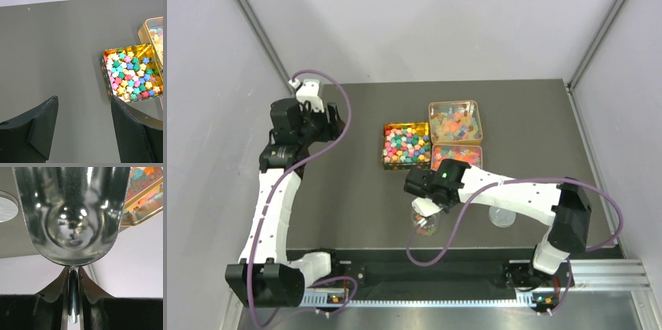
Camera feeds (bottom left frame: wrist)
Depth of point (19, 283) from the viewer, in cm? 57.5 cm
Let me know the depth of point (114, 283). (in cm) 78.2 cm
Is point (127, 222) more distant from the camera than 30 cm? (yes/no) Yes
Is point (151, 293) more in the foreground than point (160, 180)? (yes/no) No
Would you say point (86, 275) sits under 22 cm away from the camera? (yes/no) Yes
What's the distance between point (86, 275) and point (19, 283), in cm? 55.7 cm
What's the distance to point (4, 223) from the camera position, in cm? 31.4 cm
